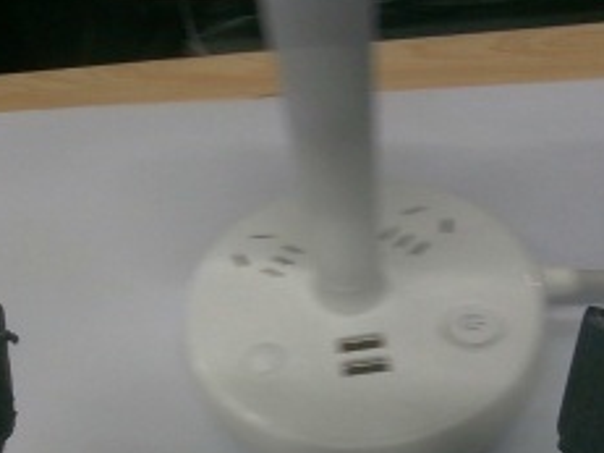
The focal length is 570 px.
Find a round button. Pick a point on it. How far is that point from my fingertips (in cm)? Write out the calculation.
Where the fingertips would meet: at (271, 328), depth ≈ 11.2 cm
Round button: at (474, 326), depth ≈ 17.0 cm
Forward = object depth - fingertip depth = 17.0 - 11.2 = 5.8 cm
Right of the fingertips ≈ 6.5 cm
Down from the fingertips ≈ 0.3 cm
Total distance = √(forward² + right² + down²) = √(5.8² + 6.5² + 0.3²) = 8.7 cm
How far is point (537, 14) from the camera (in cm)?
157.9
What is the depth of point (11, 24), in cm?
144.9
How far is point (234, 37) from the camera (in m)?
1.790
